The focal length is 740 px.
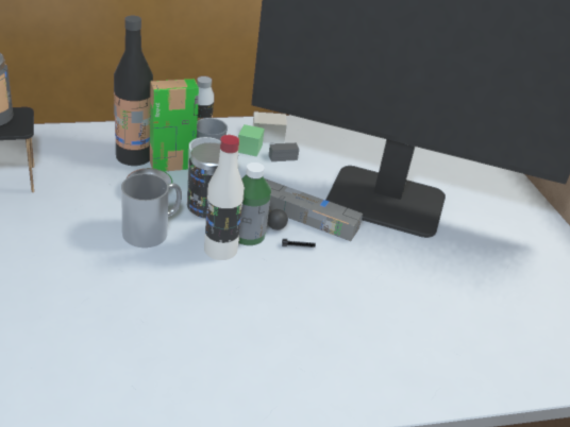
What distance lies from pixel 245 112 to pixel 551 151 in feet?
2.932

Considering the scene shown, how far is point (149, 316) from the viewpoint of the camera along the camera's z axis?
1161mm

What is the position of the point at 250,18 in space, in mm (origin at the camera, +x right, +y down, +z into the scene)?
(-86, -485, 1828)

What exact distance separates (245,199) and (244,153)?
317mm

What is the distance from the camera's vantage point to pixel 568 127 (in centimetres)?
129.2

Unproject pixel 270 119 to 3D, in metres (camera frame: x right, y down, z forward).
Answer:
(-0.031, -0.204, 1.601)

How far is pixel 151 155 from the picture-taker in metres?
1.472

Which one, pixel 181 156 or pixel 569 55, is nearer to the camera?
pixel 569 55

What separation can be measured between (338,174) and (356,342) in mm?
457

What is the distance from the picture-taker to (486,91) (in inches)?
51.12

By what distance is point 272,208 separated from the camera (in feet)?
4.633

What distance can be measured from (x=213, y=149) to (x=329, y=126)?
436mm

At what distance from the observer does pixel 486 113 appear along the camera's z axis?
4.330 ft

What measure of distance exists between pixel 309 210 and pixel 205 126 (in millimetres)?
308

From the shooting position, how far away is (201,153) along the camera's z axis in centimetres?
132.7

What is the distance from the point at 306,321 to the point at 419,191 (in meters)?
0.453

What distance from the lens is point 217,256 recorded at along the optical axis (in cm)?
128.3

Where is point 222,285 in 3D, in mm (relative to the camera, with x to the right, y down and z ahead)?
(-105, 121, 1239)

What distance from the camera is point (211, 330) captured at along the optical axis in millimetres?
1153
